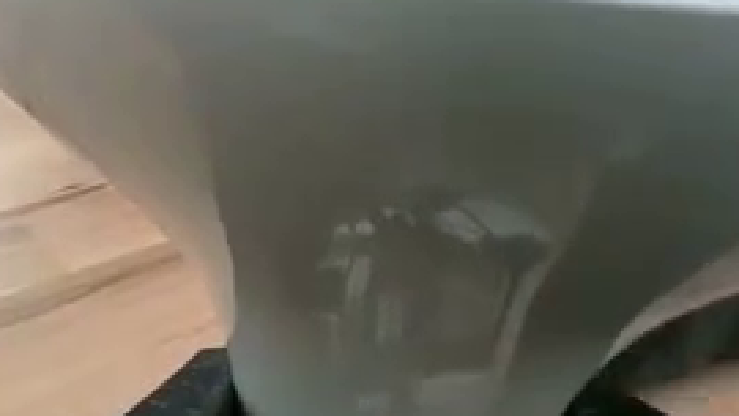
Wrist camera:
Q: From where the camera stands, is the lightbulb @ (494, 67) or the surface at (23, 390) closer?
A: lightbulb @ (494, 67)
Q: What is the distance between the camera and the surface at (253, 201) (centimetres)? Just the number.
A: 6.4
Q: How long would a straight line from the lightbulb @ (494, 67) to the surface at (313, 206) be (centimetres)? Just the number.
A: 1.7
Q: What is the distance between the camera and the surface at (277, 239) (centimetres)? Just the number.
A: 6.6
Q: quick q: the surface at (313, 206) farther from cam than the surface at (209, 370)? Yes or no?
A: no
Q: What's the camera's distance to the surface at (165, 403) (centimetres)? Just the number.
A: 8.5
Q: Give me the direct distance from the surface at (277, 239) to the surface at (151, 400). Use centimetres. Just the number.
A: 2.9
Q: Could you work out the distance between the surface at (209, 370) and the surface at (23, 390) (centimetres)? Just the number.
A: 16.0
